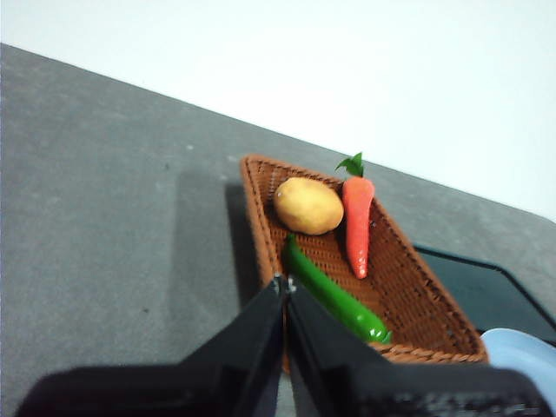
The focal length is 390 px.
- In the frame, are the jaws right or left of the potato located at <308, 206>?
- Left
- For lining up with the pepper located at <334, 294>, which lateral direction is correct for the gripper?
- Right
- The potato located at <308, 206> is the goal: which vertical direction on screen gets the pepper located at <334, 294> there?
- Up
- i'm wondering: would 24 cm forward take the fingertips past the potato located at <308, 206>? Write 1 for yes and 0 for no.
- 0
